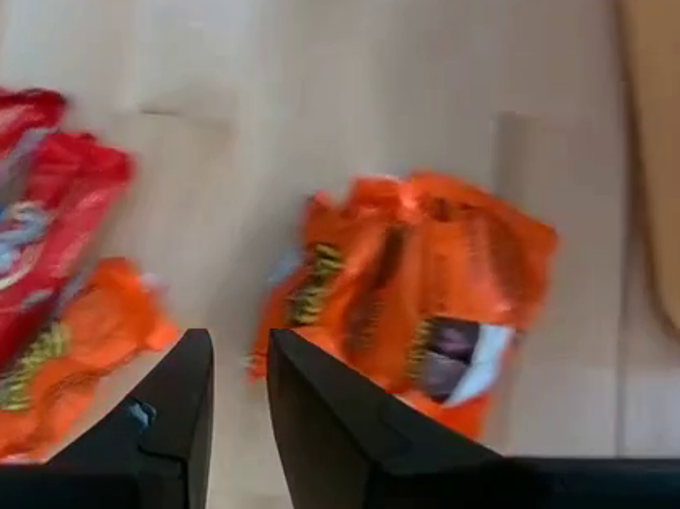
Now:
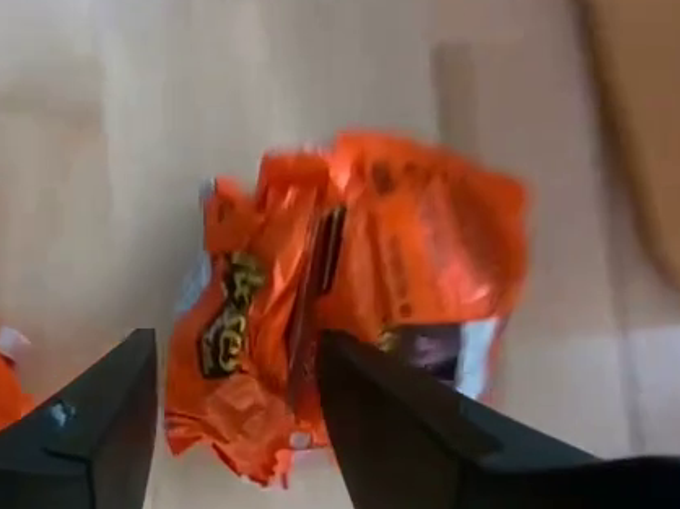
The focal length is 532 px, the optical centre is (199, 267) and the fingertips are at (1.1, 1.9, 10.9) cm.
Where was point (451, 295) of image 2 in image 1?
[478, 303]
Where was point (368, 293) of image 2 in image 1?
[415, 291]
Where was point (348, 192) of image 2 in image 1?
[412, 216]
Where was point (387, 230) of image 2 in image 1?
[438, 248]
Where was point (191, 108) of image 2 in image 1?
[303, 136]
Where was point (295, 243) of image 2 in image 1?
[366, 246]
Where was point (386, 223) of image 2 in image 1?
[437, 243]
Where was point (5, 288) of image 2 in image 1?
[146, 244]
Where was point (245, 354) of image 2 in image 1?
[319, 315]
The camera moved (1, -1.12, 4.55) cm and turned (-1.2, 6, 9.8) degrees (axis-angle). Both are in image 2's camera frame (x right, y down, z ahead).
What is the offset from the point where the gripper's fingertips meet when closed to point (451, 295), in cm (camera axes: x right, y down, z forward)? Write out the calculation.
Same point in image 1: (478, 303)
Lens distortion: small
Corrected for the turn = (478, 303) rotated by (1.2, -6, -9.8) degrees = (412, 249)
Parallax in y = 249 - 295 = -46 px
Pixels from centre = 249 - 267 = -18 px
Depth = (focal length * move down - pixels from centre * move ahead) / parallax = (532 * (-1.12) - (-18) * 4.55) / (-46) = (-595.84 - (-81.9)) / (-46) = -513.94 / (-46) = 11.2 cm
Right of the camera = (x - centre x) * depth / focal length = (451 - 199) * 11.2 / 532 = 5.3 cm
Down from the camera = (y - centre y) * depth / focal length = (295 - 267) * 11.2 / 532 = 0.6 cm
Offset = (right, down, depth) - fingertips = (5.3, 0.6, 11.2) - (1.1, 1.9, 10.9) = (4.2, -1.3, 0.3) cm
Between the fingers? maybe
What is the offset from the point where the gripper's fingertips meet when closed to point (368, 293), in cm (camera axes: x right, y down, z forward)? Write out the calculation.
Same point in image 1: (415, 291)
Lens distortion: small
Corrected for the turn = (415, 291) rotated by (1.2, -6, -9.8) degrees = (353, 248)
Parallax in y = 248 - 293 = -45 px
Pixels from centre = 248 - 267 = -19 px
Depth = (focal length * move down - pixels from centre * move ahead) / parallax = (532 * (-1.12) - (-19) * 4.55) / (-45) = (-595.84 - (-86.45)) / (-45) = -509.39 / (-45) = 11.3 cm
Right of the camera = (x - centre x) * depth / focal length = (368 - 199) * 11.3 / 532 = 3.6 cm
Down from the camera = (y - centre y) * depth / focal length = (293 - 267) * 11.3 / 532 = 0.6 cm
Offset = (right, down, depth) - fingertips = (3.6, 0.6, 11.3) - (1.1, 1.9, 10.9) = (2.5, -1.3, 0.4) cm
Between the fingers? maybe
